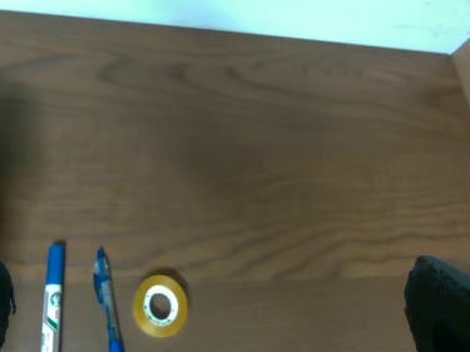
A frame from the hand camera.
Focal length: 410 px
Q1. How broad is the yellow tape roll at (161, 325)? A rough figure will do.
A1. 2 inches

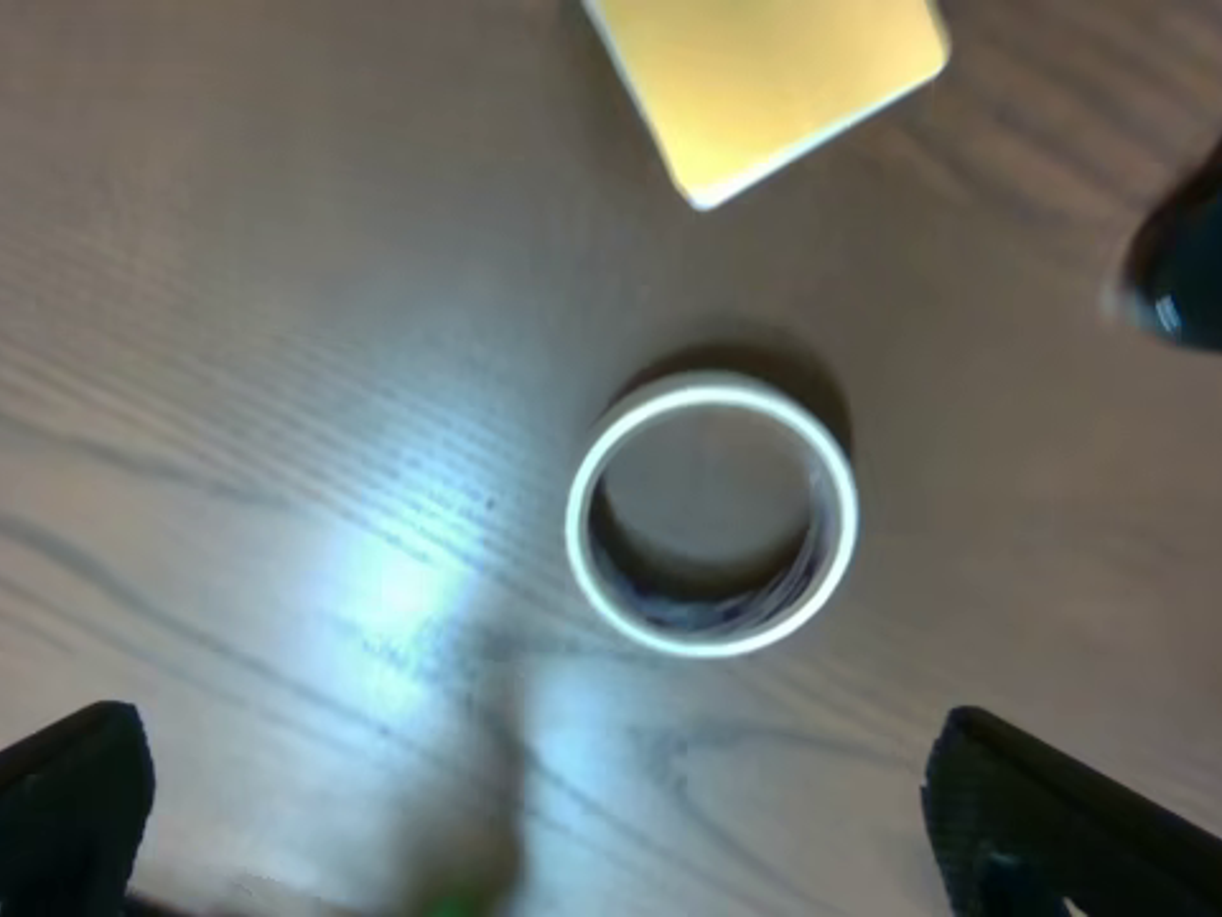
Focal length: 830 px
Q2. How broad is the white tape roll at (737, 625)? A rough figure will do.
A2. 4 inches

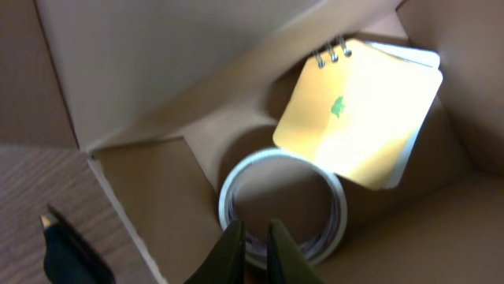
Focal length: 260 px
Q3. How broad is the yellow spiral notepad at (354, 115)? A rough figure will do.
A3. 3 inches

